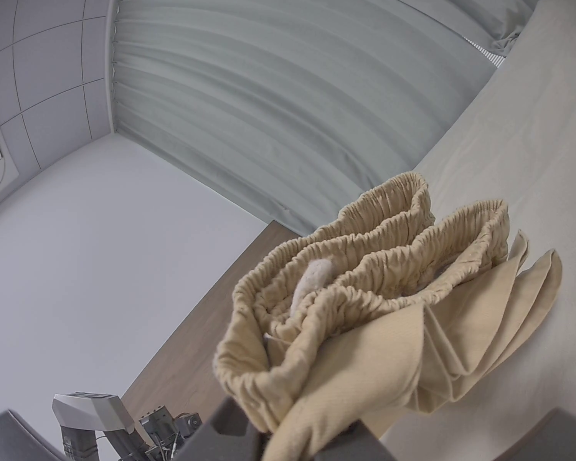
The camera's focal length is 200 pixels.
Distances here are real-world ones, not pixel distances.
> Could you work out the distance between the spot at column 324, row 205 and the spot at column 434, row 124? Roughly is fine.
74cm
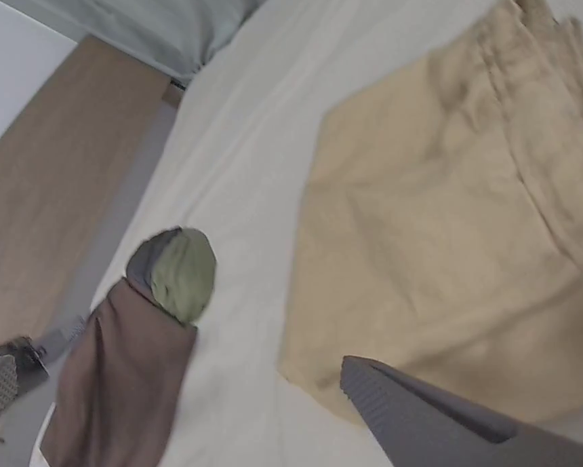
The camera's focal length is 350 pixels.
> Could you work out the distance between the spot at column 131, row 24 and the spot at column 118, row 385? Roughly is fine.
124cm
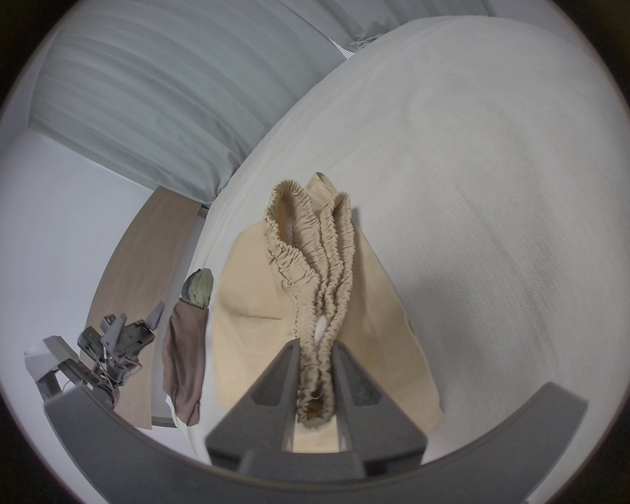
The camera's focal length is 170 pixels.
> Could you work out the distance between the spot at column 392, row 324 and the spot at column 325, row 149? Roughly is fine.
27cm
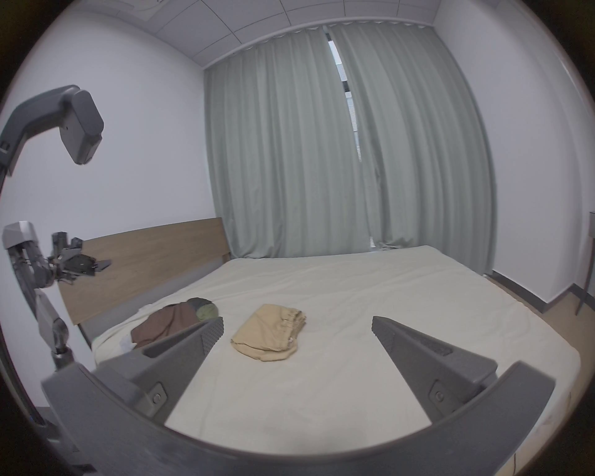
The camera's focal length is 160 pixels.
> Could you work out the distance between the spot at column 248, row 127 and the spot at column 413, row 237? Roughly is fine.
187cm
